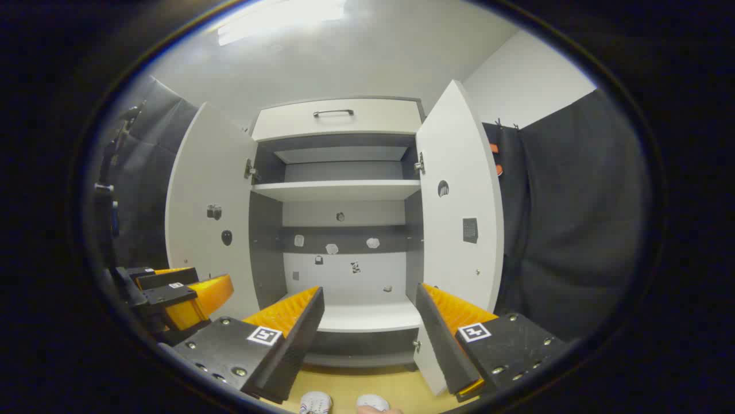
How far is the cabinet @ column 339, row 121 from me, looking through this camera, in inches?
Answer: The cabinet @ column 339, row 121 sits about 18.4 inches away.
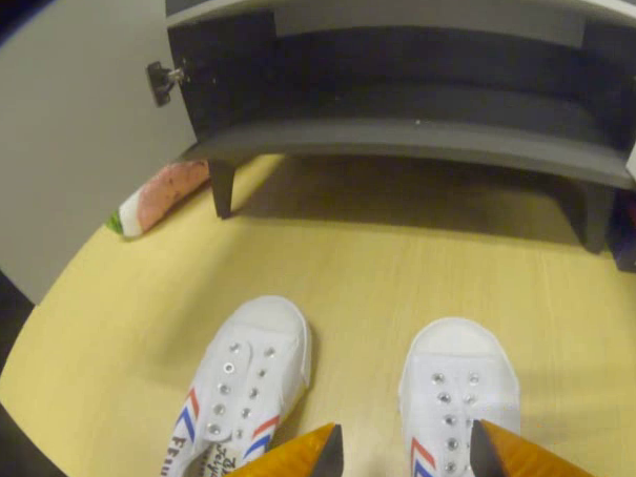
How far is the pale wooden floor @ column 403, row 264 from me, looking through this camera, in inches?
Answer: The pale wooden floor @ column 403, row 264 sits about 12.2 inches away.
